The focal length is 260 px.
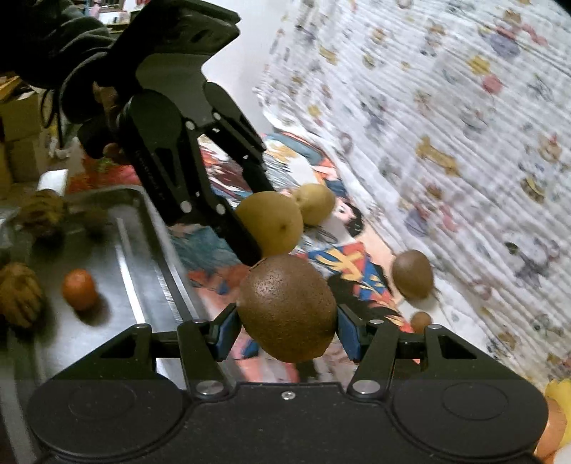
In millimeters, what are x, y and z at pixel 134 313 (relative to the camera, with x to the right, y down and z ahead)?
(-131, 58, 195)

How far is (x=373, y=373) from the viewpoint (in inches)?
2.37

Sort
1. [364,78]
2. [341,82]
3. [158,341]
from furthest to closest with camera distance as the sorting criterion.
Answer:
[341,82] > [364,78] > [158,341]

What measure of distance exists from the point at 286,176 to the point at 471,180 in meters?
0.272

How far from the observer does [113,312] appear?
0.187 m

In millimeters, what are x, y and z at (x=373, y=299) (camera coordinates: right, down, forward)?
(99, 63, 297)

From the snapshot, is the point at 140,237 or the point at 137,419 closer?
the point at 137,419

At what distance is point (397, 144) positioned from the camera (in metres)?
0.346

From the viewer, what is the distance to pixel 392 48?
30.8cm

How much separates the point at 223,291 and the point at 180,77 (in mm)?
191

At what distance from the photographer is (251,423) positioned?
4.4 centimetres

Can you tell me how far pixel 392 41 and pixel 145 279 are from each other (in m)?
0.468

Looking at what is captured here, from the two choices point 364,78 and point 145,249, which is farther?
point 364,78

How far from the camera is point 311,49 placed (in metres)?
0.464

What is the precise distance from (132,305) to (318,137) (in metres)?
0.429

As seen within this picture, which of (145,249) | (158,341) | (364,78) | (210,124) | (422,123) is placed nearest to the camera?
(158,341)

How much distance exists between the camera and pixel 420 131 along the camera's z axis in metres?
0.309

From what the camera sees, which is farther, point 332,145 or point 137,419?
point 332,145

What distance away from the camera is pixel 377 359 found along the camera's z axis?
6.8cm

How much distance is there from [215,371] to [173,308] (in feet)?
0.568

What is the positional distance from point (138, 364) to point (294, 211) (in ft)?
0.517

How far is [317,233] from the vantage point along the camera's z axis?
349 millimetres

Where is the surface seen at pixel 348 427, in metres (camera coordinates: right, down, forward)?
(0.012, 0.035, 0.042)
